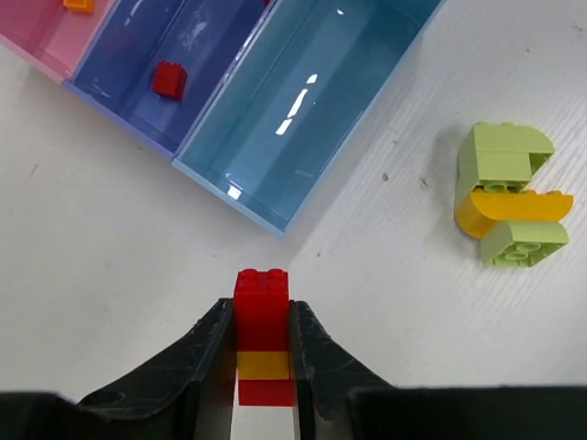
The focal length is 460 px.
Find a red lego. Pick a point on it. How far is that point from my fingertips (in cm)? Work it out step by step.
Where the fingertips would meet: pixel (261, 309), depth: about 14.9 cm
Red lego: pixel (170, 80), depth: about 30.4 cm
Forward = object depth - fingertip depth = 30.4 - 14.9 = 15.5 cm
Right of the fingertips: about -6.6 cm
Down from the fingertips: about -13.4 cm
Distance = sqrt(forward^2 + right^2 + down^2) = sqrt(15.5^2 + (-6.6)^2 + (-13.4)^2) = 21.5 cm
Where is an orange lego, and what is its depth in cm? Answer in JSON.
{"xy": [483, 208], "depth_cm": 28.5}
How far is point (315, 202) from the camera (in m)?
0.33
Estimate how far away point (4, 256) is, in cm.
34.5
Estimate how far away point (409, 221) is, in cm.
32.2
